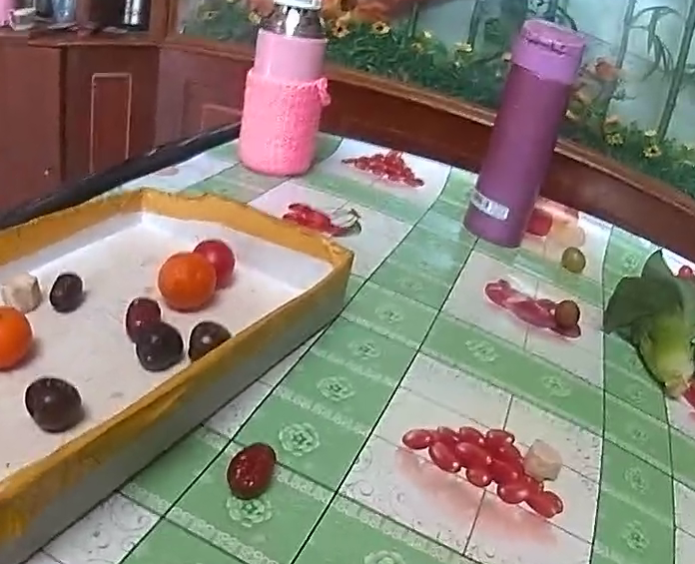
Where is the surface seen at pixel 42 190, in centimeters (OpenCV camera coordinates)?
(-82.1, -28.6, 154.2)

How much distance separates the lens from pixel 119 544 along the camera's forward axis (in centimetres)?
21.8

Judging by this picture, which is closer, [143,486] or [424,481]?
[143,486]

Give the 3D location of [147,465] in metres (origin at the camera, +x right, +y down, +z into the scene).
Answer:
(-0.091, 0.083, 0.260)

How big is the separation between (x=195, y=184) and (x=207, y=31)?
106.3cm

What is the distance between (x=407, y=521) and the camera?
27.1 cm

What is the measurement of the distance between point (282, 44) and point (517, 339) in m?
0.339

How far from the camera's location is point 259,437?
0.963 feet

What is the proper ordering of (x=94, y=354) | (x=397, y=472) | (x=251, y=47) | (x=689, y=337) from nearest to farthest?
(x=397, y=472) < (x=94, y=354) < (x=689, y=337) < (x=251, y=47)

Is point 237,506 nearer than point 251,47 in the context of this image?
Yes

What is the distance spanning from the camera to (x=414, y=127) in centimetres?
135.5

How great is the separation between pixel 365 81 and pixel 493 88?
0.942 feet

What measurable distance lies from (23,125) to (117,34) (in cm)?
35.1

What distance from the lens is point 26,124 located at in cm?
145.9

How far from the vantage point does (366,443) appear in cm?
30.9

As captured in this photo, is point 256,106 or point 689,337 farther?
point 256,106

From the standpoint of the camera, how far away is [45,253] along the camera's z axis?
0.384 meters

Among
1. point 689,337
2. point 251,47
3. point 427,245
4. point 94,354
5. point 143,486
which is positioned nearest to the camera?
point 143,486

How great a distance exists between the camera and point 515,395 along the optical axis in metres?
0.381

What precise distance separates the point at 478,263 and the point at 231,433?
323mm

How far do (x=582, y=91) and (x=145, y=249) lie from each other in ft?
3.836

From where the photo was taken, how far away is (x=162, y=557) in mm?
219

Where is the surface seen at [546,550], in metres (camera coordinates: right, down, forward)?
(0.105, 0.127, 0.275)
